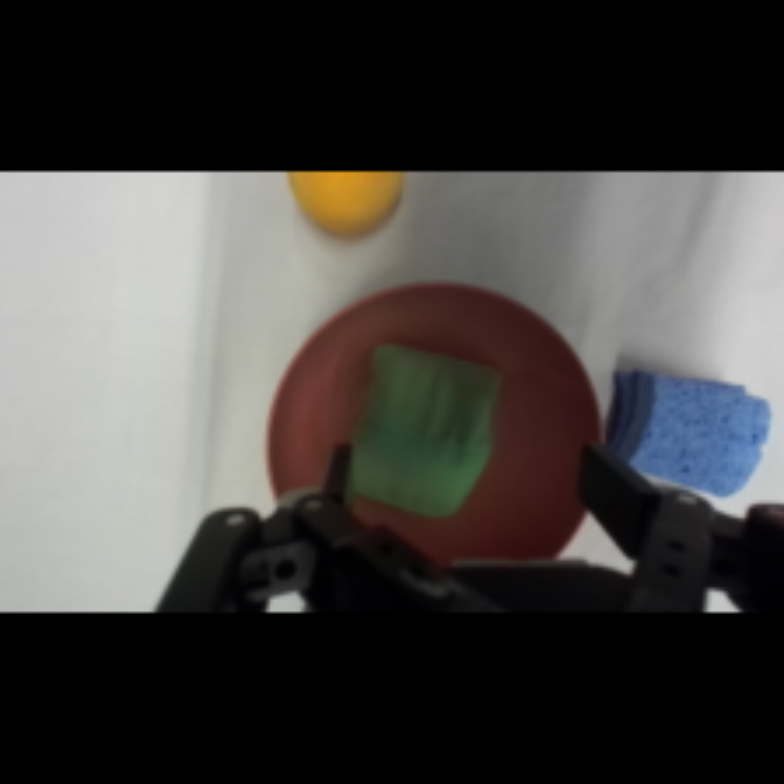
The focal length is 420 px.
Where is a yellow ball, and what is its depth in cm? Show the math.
Pixel: (344, 194)
Opposite edges: (299, 204), (397, 204)
Span in the image = 397 - 299 = 98 px
Real span ≈ 5.3 cm
Depth = focal length × real span / span in the image = 420 × 5.3 / 98 = 22.7 cm
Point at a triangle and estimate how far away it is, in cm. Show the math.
Pixel: (425, 428)
Opposite edges: (408, 508), (443, 355)
Span in the image = √((443 - 408)² + (508 - 355)²) = 157 px
Real span ≈ 9.5 cm
Depth = focal length × real span / span in the image = 420 × 9.5 / 157 = 25.4 cm
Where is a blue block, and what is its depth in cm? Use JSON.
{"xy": [687, 425], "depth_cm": 23.7}
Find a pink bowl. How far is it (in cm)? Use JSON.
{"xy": [533, 358], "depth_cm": 23.5}
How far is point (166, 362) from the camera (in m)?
0.278
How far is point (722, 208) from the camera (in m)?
0.266
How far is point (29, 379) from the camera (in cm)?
27.9
